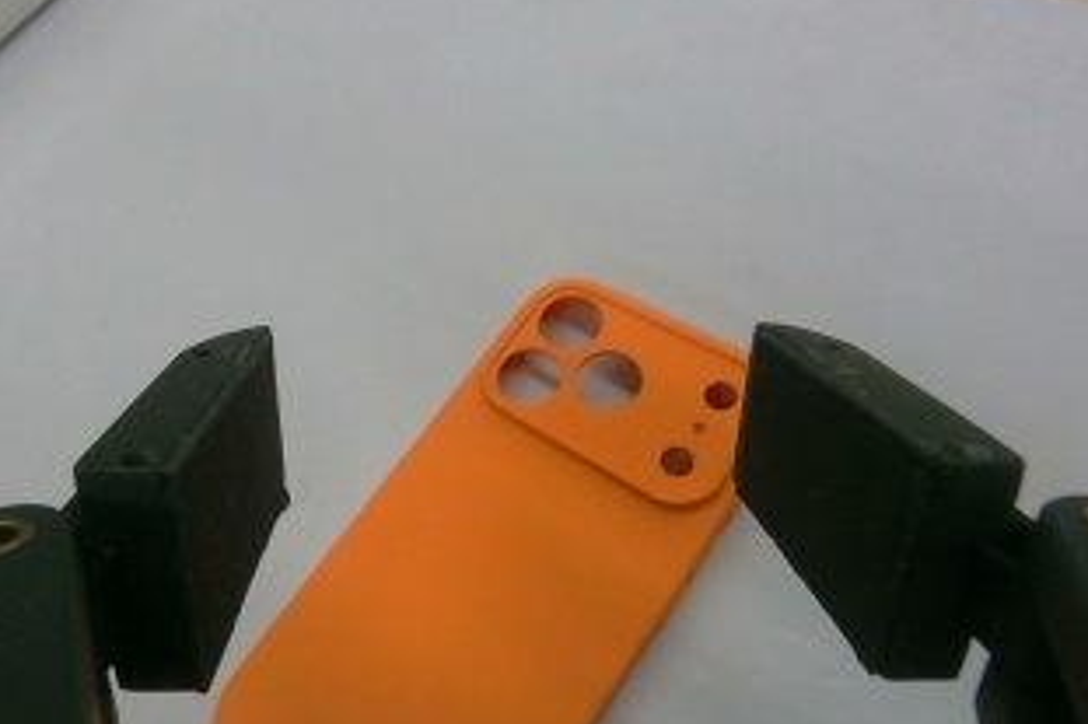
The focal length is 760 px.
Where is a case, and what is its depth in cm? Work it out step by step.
Position in the image: (505, 585)
Endpoints: (375, 495), (631, 666)
Apparent size = √((631 − 375)² + (666 − 495)²) = 308 px
Actual size ≈ 7.4 cm
Distance from the camera = focal length × actual size / apparent size = 760 × 7.4 / 308 = 18.3 cm
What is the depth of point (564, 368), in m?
0.198
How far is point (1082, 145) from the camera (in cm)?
20.8
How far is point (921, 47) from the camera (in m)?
0.237
